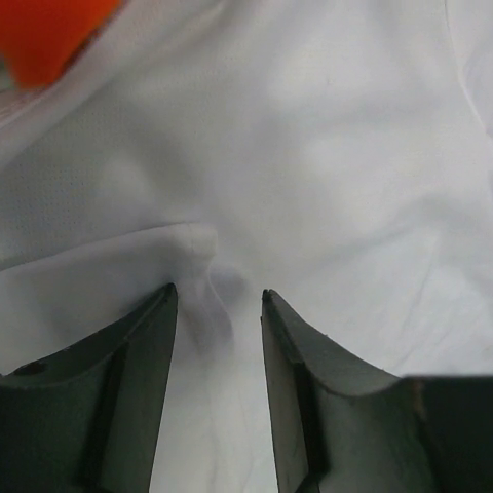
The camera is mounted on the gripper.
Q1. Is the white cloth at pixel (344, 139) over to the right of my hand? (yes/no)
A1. Yes.

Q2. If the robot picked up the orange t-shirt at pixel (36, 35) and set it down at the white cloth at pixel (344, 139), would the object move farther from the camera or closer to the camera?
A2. Farther.

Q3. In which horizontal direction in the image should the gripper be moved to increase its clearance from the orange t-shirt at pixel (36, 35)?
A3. Right.

